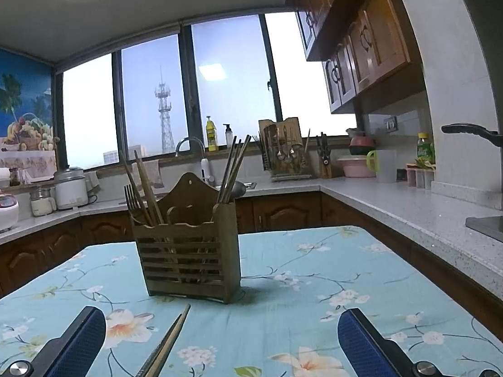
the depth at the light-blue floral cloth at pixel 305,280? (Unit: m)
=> 0.416 m from the camera.
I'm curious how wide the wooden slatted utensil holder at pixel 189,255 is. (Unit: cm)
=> My estimate is 15.7 cm.
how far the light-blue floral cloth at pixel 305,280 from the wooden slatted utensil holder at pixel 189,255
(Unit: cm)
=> 18.2 cm
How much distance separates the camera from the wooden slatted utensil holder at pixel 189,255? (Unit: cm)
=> Maybe 39.0 cm.
